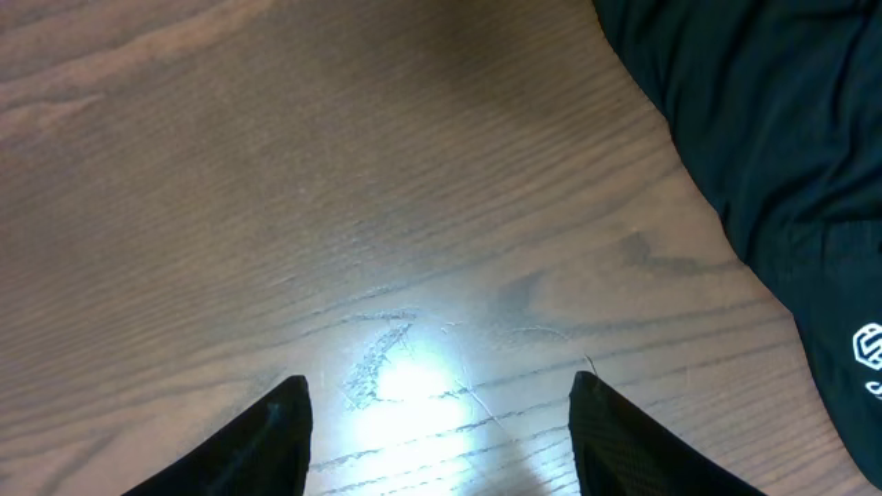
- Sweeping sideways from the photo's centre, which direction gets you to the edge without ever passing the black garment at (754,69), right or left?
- left
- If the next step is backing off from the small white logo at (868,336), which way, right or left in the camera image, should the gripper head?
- left
